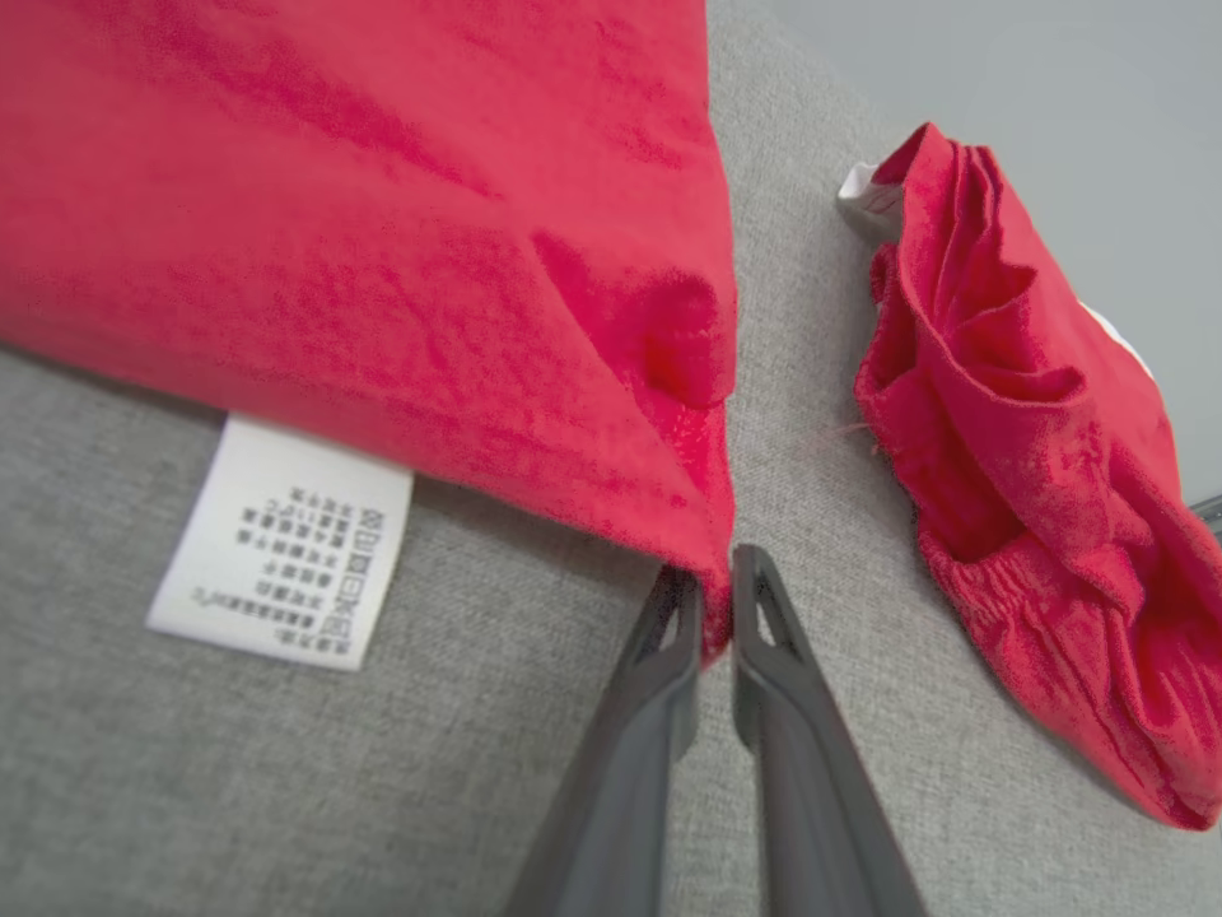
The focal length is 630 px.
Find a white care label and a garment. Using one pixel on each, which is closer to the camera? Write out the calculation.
White care label: at (279, 575), depth ~ 7.9 cm
Garment: at (1128, 638), depth ~ 14.7 cm
Depths: 7.9 < 14.7
Closer to the camera: white care label
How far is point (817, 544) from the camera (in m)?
0.132
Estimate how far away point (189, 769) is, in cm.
6.9
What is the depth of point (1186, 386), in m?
0.678
